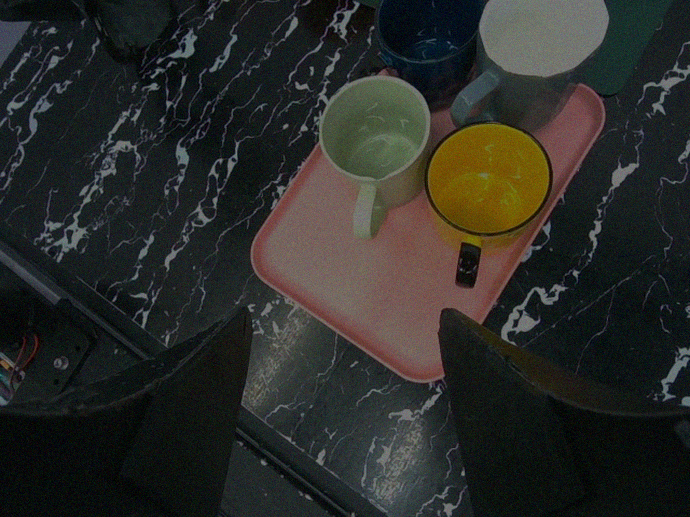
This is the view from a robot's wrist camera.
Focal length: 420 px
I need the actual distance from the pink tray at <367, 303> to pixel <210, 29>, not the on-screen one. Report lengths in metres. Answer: Just about 0.372m.
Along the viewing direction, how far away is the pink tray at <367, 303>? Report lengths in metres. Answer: The camera is 0.387m from the pink tray at <367, 303>.
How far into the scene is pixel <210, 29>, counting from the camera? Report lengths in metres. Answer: Close to 0.489m.
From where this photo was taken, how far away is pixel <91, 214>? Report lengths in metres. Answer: Around 0.473m.
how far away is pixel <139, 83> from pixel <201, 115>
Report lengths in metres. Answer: They're about 0.100m apart.
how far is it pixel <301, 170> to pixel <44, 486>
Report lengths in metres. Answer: 0.381m
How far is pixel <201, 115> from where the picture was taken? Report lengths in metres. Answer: Roughly 0.468m.
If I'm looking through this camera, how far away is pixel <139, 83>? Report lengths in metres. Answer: Approximately 0.495m.
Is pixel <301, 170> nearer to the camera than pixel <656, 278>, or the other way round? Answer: That's pixel <656, 278>.
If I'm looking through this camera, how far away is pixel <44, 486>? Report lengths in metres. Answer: It's roughly 0.054m from the lens.
